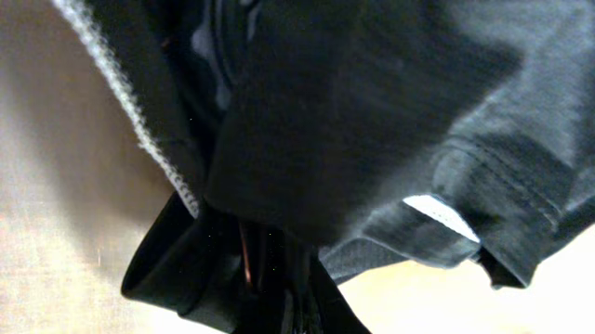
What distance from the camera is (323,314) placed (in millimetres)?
61
